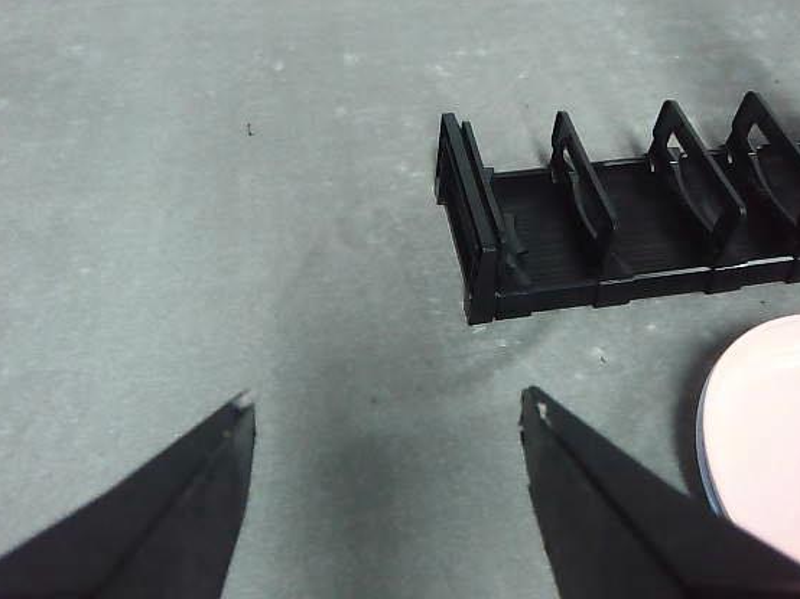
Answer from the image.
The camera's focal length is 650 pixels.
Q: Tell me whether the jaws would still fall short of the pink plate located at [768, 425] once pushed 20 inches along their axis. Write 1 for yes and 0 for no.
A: 0
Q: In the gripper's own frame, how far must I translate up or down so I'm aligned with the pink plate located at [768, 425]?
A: Down 6.0 inches.
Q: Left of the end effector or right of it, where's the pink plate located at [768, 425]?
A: Right.
